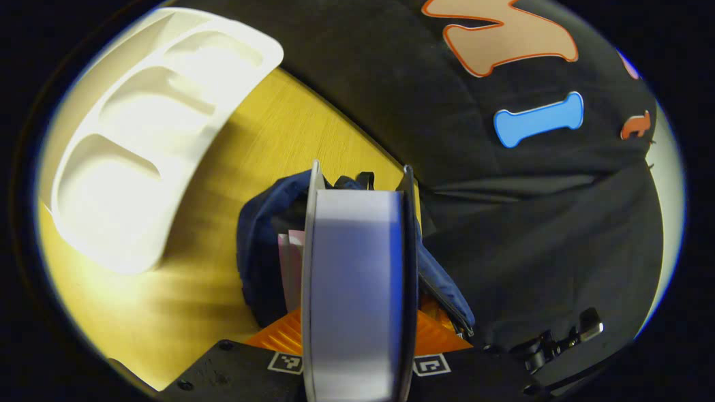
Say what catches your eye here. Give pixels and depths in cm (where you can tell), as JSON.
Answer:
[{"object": "schoolbag", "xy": [261, 234]}, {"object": "book", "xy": [354, 288], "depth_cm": 7.1}, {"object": "yellow table", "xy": [196, 288], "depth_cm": 21.2}, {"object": "white tray", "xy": [148, 145]}]

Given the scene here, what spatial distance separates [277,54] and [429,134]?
0.45 m

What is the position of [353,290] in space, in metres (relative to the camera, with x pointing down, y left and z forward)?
(0.036, 0.002, 0.071)

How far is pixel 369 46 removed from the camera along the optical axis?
12.03 inches

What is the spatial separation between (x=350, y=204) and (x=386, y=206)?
0.01 meters

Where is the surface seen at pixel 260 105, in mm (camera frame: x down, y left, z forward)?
(-207, 183, 346)

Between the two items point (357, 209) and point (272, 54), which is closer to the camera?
point (357, 209)

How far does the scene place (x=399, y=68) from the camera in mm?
346

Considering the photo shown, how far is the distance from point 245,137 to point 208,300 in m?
0.29

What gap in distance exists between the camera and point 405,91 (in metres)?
0.40

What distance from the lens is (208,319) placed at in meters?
0.21

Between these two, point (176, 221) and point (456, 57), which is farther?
point (456, 57)

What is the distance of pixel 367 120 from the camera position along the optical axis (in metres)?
0.53

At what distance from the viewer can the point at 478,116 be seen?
0.40m

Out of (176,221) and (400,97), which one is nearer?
(176,221)

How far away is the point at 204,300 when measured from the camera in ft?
0.70

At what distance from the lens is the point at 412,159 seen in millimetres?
661

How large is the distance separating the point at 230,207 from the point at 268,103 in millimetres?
238
